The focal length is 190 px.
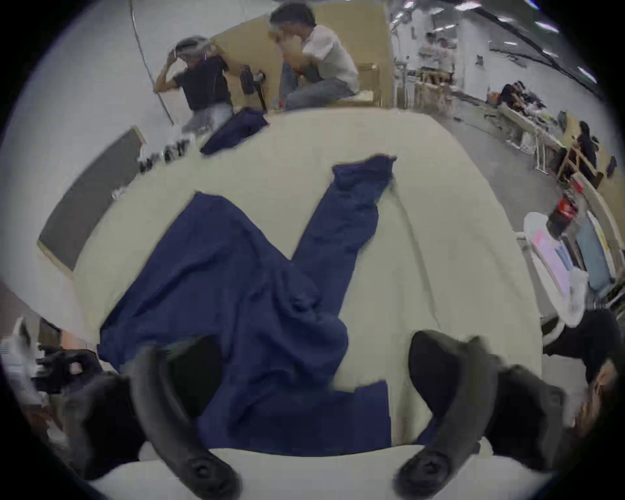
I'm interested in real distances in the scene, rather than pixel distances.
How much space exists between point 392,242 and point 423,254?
0.149 ft

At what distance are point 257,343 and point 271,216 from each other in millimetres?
200

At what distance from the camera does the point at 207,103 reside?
95.4 centimetres

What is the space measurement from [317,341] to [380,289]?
0.092 m

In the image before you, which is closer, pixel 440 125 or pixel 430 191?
pixel 430 191

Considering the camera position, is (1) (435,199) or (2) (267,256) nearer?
(2) (267,256)

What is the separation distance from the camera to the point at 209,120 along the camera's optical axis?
1.005m

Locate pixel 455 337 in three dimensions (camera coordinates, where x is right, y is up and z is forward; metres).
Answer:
(0.157, -0.096, 0.150)

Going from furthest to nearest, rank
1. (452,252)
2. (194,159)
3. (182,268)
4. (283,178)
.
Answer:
(194,159)
(283,178)
(182,268)
(452,252)

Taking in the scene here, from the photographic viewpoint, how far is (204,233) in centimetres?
28.7

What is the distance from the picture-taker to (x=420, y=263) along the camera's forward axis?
21.0cm

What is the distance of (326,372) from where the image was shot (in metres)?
0.154

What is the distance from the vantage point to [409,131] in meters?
0.451

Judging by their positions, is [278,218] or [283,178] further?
[283,178]

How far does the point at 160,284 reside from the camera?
0.239 meters

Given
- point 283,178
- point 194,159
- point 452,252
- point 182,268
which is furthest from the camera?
point 194,159

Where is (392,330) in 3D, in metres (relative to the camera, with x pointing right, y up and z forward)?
(0.085, -0.085, 0.173)

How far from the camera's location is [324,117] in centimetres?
59.6

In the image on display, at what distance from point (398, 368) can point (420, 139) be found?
1.822ft

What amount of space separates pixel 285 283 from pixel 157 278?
0.819 feet

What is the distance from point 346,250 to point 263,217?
0.154 metres

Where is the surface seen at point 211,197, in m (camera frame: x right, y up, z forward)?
(-0.218, 0.113, 0.352)

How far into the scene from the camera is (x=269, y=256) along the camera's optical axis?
0.231 metres
